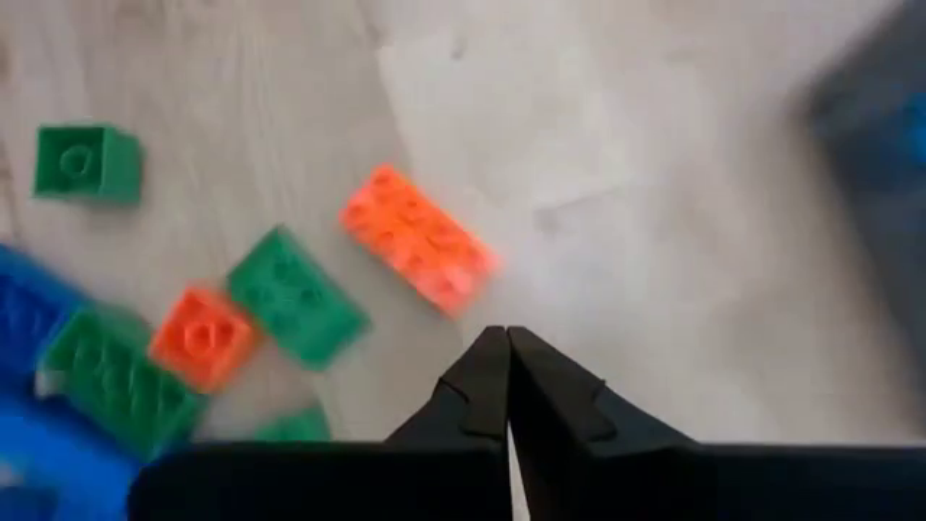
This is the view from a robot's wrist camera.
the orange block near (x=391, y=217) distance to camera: 20 centimetres
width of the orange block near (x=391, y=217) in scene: 3 centimetres
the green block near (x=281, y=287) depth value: 20 centimetres
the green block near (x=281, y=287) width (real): 3 centimetres
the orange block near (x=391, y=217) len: 7 centimetres
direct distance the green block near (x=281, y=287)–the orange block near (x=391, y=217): 5 centimetres
